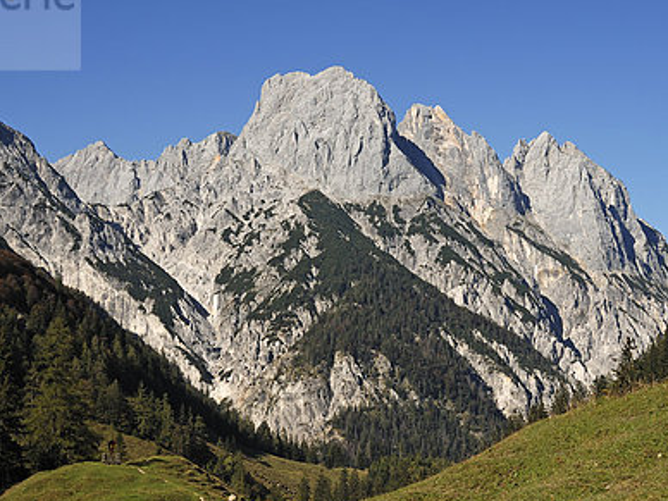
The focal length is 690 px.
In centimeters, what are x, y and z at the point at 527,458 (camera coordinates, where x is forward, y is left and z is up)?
(3764, -1072, -1155)

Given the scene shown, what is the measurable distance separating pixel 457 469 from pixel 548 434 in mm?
5968

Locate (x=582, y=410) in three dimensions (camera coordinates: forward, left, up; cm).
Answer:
(4539, -1654, -1068)

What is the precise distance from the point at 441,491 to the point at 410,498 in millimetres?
1736

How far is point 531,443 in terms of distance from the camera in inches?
1612

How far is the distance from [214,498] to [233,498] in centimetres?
3817

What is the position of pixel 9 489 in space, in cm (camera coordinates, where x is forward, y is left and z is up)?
(7805, 3715, -2747)

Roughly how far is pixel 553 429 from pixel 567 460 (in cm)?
758

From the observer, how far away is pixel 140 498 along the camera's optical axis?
6138 cm

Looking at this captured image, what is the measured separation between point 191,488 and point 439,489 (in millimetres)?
44648

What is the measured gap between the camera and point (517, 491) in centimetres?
3234

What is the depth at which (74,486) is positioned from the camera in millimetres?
68056

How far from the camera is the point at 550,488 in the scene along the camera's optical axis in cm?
3085

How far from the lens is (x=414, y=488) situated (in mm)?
40325

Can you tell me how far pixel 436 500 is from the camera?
115 feet

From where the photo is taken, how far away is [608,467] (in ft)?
105

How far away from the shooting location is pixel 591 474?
31.7 m

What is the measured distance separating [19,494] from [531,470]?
55279 mm
